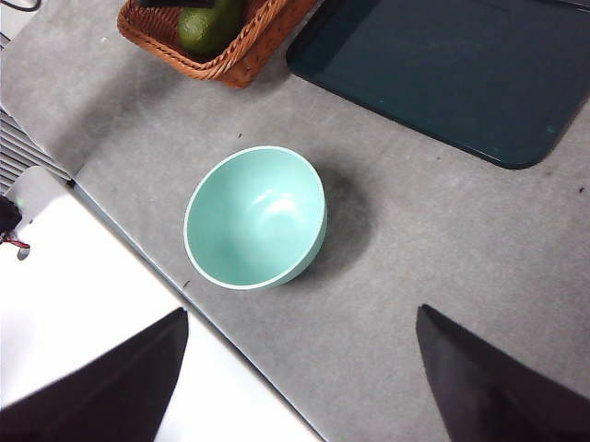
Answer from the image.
Exercise: find the lateral displacement from the fingertips to the teal bowl seen at (256, 216). Use a full sentence. Lining my fingers up with the teal bowl seen at (256, 216) takes a sideways move of 4.2cm left.
How far in the gripper's pointing direction does the teal bowl seen at (256, 216) lie beyond the fingertips? Use a full sentence. The approach-axis offset between the TCP and the teal bowl seen at (256, 216) is 25.1cm.
